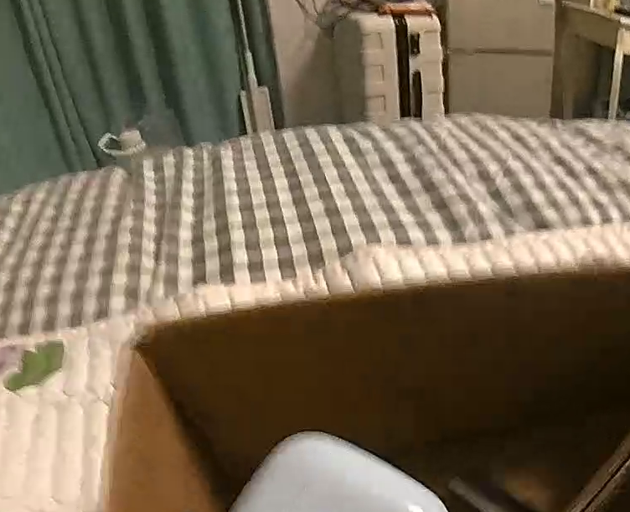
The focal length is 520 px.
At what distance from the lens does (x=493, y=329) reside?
162 millimetres

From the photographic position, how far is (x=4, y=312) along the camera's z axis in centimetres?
29.6

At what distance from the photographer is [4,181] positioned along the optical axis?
1.440m

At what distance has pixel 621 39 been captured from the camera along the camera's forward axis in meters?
1.469

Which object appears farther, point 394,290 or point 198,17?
point 198,17

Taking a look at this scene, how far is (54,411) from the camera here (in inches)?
9.30

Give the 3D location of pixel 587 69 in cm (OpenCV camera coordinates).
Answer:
(104.2, -81.0, 176.3)

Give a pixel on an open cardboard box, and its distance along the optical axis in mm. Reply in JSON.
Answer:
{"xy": [428, 362], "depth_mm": 170}

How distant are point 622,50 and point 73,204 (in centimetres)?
181.8

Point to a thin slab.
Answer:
(620, 461)

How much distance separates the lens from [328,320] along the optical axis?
15.1 centimetres

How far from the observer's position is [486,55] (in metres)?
1.584

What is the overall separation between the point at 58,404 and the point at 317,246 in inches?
7.06

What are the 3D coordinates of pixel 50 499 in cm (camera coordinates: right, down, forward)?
(-12.4, 10.4, 19.5)

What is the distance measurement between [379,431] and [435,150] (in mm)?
278

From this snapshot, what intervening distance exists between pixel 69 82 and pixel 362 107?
114.4cm

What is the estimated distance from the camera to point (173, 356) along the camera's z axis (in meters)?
0.151

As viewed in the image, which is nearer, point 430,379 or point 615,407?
point 430,379

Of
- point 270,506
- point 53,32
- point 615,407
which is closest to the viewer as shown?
point 270,506
